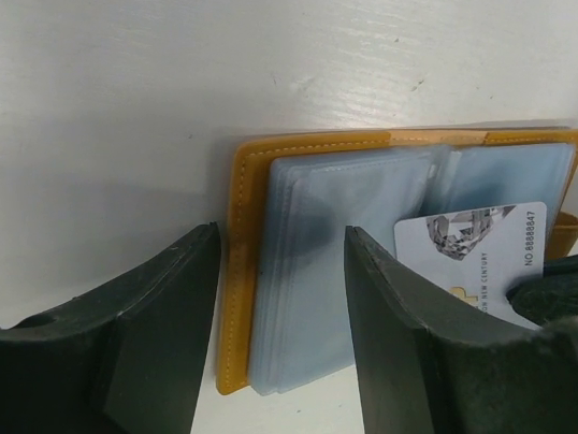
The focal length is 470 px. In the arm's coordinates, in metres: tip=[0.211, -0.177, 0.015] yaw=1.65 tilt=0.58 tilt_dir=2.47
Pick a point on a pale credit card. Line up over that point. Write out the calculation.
Pale credit card: at (472, 250)
Spot straight below the gripper: (279, 230)
Error right in the picture ≈ 0.074 m
Error up in the picture ≈ -0.021 m
Picture right, in the arm's axes = (cos(yaw), sin(yaw)) = (cos(1.65), sin(1.65)) = (-0.079, 0.997)
Picture up, in the arm's axes = (-sin(yaw), cos(yaw)) = (-0.997, -0.079)
Move = error right × picture right + error up × picture up = 0.074 × (-0.079, 0.997) + (-0.021) × (-0.997, -0.079) = (0.015, 0.075) m
New position = tip + move = (0.211, -0.177) + (0.015, 0.075) = (0.226, -0.102) m
Length of the move = √(0.015² + 0.075²) = 0.076 m
Lined up before the move (within 0.02 m)? 0.076 ≥ 0.02, so no
